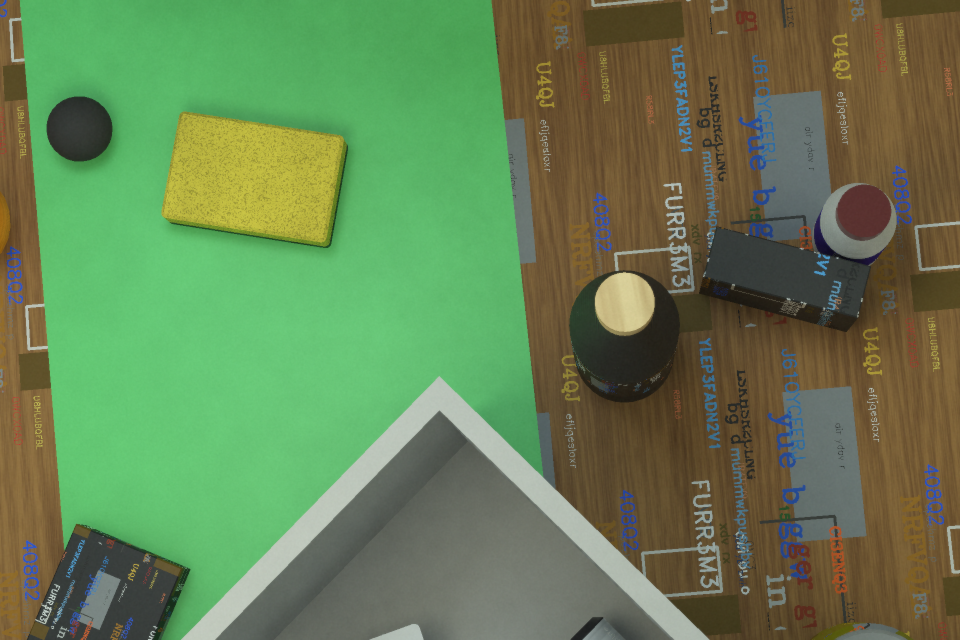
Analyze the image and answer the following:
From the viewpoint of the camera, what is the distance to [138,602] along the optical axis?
4.409 ft

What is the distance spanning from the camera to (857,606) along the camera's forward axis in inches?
52.98

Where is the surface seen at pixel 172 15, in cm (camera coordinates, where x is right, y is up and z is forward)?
(-19.1, 18.9, 141.6)

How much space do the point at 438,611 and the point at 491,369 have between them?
0.148m

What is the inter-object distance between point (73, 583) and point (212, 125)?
0.939ft

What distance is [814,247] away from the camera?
1368 millimetres

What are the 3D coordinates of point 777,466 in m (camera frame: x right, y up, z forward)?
(0.177, -0.087, 1.359)

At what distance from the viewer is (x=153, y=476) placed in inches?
54.35

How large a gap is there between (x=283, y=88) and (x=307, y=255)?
4.16 inches

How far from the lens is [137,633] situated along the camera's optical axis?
1342 mm

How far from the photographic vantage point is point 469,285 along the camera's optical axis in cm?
138.3

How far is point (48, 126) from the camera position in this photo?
4.525 feet

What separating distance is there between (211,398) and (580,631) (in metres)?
0.271

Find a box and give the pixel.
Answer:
(784, 279)

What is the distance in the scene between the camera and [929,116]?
138.0 centimetres
